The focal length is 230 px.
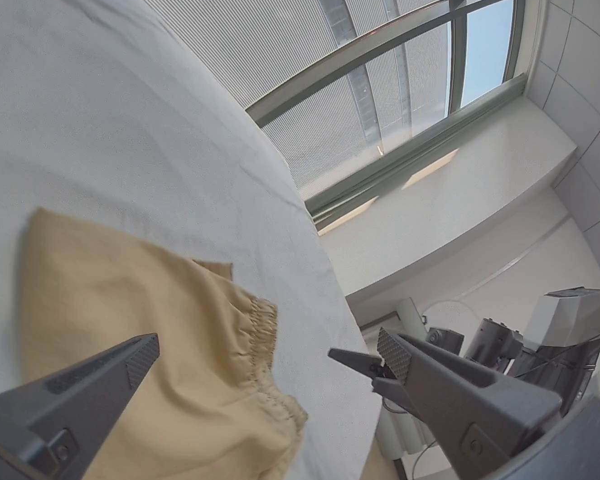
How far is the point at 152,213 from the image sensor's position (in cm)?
22.3

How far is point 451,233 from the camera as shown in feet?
5.78

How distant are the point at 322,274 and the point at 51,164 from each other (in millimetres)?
804

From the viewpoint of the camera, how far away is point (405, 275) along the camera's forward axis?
6.815 feet

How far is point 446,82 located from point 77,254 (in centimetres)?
234.0

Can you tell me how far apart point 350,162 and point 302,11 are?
1242mm

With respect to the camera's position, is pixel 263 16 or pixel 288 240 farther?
pixel 263 16

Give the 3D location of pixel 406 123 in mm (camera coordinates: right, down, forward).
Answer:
(924, -953, 1769)

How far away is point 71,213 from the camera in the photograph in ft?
0.43

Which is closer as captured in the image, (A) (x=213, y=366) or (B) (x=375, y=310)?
(A) (x=213, y=366)

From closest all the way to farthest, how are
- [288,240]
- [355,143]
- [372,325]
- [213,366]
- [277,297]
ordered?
[213,366]
[277,297]
[288,240]
[355,143]
[372,325]

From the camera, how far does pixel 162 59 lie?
0.42 m

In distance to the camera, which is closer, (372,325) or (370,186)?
(370,186)

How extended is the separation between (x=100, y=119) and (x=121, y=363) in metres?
0.28

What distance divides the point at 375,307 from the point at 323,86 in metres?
2.04

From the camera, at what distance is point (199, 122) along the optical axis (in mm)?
460

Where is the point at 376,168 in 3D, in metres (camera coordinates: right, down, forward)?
(0.641, -0.574, 1.865)

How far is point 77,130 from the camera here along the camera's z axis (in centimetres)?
15.3

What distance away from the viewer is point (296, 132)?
1447 millimetres

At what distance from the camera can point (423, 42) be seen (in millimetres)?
1139

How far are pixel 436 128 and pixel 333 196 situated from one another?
1.08m

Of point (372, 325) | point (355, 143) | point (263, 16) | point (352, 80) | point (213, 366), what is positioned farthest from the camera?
point (372, 325)

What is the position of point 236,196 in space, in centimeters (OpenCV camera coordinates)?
(-13.0, -8.9, 46.6)
